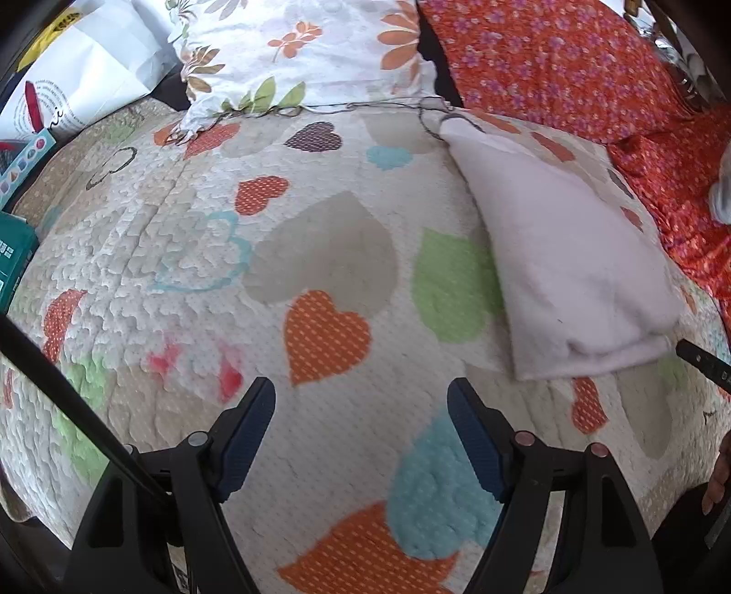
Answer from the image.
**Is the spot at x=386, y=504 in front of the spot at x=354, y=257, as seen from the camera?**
yes

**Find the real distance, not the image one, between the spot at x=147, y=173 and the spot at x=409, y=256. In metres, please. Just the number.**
0.36

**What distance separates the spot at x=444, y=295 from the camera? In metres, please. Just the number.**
0.18

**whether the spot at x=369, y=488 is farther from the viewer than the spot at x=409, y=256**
no

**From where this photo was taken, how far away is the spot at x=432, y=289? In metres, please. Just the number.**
0.19

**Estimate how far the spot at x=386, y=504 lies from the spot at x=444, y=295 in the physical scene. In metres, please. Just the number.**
0.13

